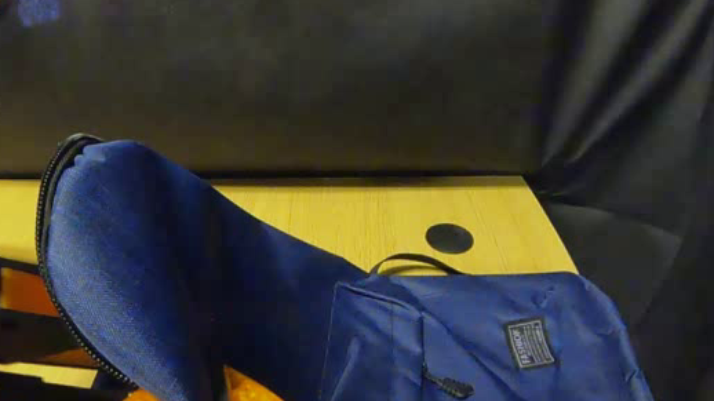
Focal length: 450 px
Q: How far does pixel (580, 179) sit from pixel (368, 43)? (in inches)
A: Approximately 14.0 inches.
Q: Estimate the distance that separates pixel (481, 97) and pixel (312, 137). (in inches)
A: Approximately 8.2 inches.
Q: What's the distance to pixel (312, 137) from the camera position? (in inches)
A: Approximately 20.4 inches.
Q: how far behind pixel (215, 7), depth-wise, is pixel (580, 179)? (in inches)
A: Approximately 6.2 inches.
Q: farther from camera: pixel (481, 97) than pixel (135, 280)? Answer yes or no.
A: Yes.
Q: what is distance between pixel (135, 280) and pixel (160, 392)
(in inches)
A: Approximately 1.3 inches.
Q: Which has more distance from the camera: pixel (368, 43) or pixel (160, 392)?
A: Pixel (368, 43).
